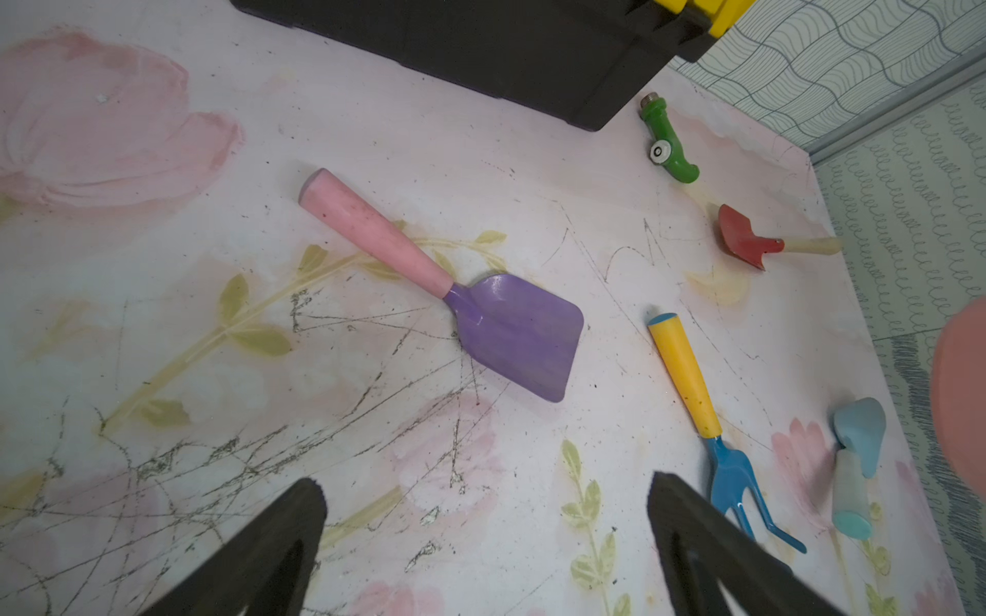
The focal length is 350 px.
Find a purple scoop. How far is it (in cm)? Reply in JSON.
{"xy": [518, 324], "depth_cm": 24.9}
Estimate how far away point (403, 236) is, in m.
0.218
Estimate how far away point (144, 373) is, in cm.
16.6
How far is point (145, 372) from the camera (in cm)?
16.6
